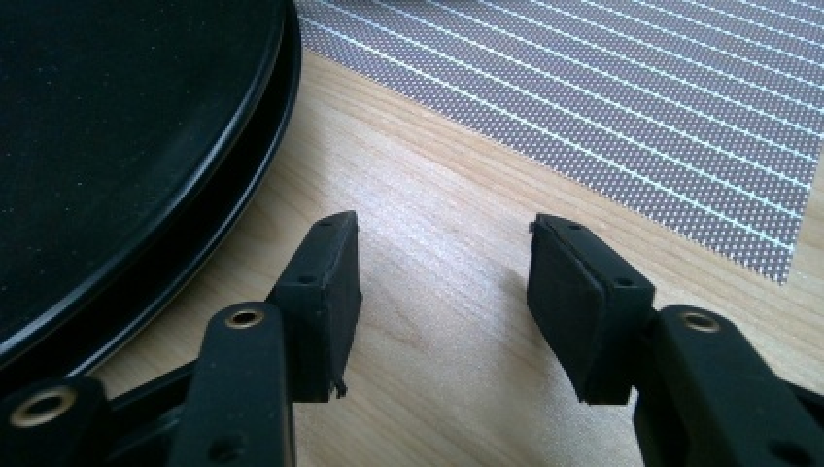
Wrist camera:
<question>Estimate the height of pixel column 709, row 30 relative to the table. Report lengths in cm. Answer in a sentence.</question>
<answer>Relative to the table, the height of pixel column 709, row 30 is 0.0cm.</answer>
